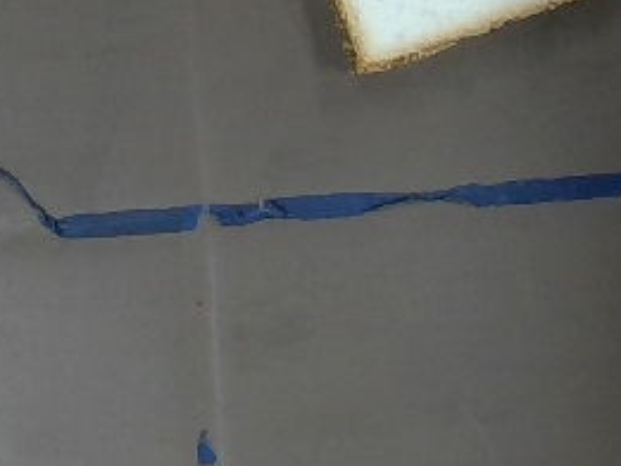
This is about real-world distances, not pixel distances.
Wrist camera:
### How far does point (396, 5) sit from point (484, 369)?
151 millimeters

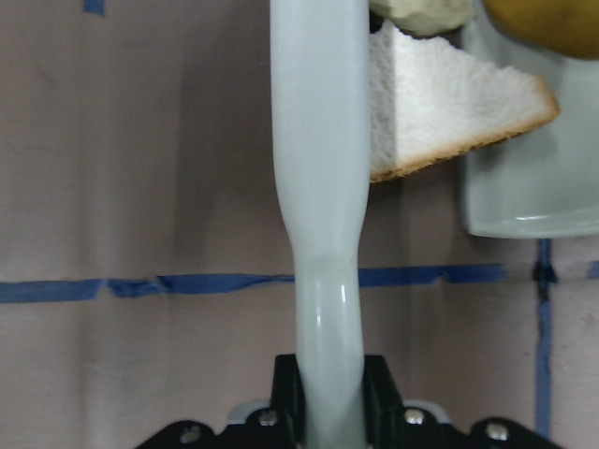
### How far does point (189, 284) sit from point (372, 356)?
105 millimeters

